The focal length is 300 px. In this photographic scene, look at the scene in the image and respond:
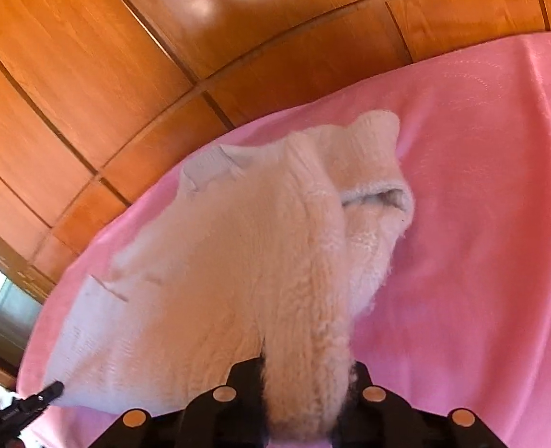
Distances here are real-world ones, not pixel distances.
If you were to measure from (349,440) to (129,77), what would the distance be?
683 millimetres

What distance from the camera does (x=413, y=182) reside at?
0.240 meters

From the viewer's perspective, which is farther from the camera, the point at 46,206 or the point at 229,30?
the point at 46,206

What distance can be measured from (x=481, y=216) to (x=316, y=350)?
174mm

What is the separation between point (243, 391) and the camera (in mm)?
80

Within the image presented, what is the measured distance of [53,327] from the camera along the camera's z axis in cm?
57.3

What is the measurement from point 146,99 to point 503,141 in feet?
2.068

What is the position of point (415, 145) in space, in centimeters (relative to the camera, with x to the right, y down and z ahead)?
(14.1, -8.6, 27.3)

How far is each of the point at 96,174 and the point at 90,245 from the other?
0.227 m

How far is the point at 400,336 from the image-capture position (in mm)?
158

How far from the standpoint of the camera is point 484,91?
0.892 ft

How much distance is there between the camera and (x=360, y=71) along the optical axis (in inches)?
19.74

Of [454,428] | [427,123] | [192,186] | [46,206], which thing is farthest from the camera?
[46,206]

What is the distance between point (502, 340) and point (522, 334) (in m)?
0.014

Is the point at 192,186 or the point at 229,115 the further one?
the point at 229,115

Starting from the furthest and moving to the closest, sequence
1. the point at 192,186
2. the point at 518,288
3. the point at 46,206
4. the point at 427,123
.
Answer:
the point at 46,206 > the point at 192,186 > the point at 427,123 > the point at 518,288

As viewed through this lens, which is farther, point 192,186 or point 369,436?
point 192,186

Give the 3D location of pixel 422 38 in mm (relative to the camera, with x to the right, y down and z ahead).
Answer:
(264, -368, 432)

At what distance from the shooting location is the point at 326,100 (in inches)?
18.27

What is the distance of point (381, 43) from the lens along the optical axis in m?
0.457

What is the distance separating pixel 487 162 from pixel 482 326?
0.153m

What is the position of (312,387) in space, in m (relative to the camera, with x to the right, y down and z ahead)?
(0.011, 0.050, 0.081)

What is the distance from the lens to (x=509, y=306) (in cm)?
12.9
